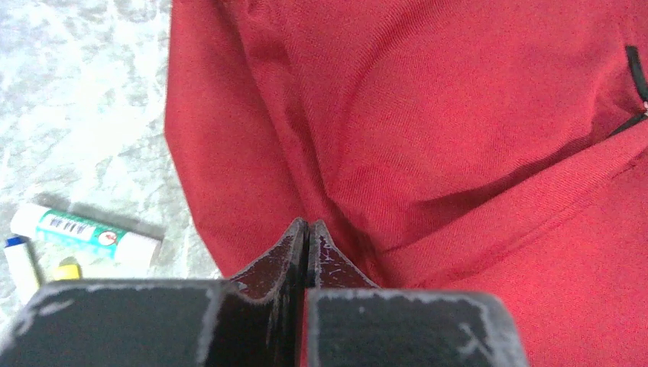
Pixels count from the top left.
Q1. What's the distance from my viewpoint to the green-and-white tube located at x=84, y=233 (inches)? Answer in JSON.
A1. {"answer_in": 7.9}

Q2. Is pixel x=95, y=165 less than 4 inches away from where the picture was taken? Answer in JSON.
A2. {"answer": false}

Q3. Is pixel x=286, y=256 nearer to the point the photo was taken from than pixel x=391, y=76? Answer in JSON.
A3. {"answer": true}

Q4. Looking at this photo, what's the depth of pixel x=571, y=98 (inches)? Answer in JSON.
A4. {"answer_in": 7.4}

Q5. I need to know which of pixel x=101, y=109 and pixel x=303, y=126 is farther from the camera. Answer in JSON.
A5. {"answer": "pixel x=101, y=109"}

